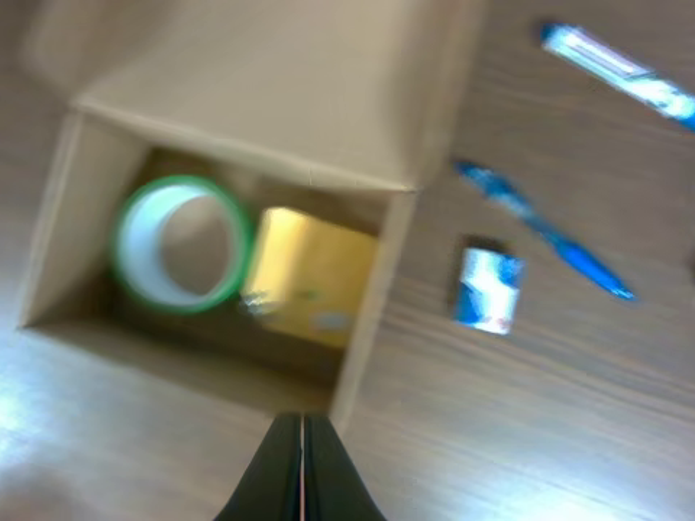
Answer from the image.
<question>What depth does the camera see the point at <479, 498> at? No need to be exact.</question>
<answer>around 34 centimeters</answer>
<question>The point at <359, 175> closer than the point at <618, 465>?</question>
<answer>yep</answer>
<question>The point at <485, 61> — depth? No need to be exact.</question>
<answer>around 33 centimeters</answer>
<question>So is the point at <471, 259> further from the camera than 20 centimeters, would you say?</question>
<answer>yep</answer>
